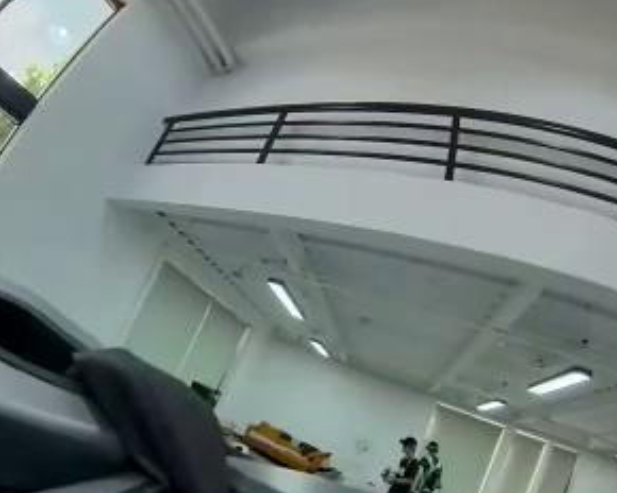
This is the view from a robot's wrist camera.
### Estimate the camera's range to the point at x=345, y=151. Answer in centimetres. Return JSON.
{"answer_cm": 264.6}

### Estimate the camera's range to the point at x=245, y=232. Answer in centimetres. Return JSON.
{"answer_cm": 333.6}

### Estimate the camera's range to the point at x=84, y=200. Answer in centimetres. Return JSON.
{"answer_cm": 274.9}

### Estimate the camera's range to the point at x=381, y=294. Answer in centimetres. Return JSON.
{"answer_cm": 340.5}

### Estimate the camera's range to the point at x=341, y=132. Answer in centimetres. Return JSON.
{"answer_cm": 281.6}

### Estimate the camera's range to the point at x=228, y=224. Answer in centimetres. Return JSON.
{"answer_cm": 327.3}

